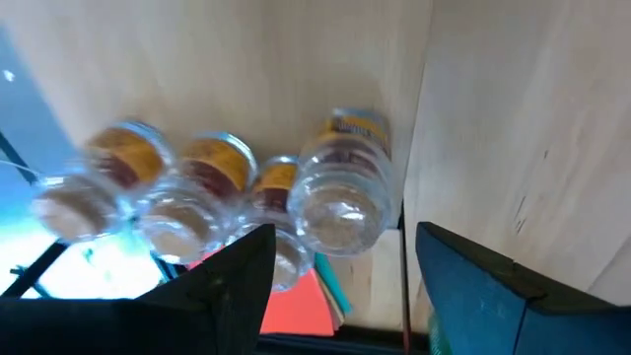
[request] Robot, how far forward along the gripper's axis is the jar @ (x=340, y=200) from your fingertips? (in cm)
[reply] 0.9
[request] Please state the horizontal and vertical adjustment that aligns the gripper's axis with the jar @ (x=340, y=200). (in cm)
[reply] 0.2 left, 0.9 up
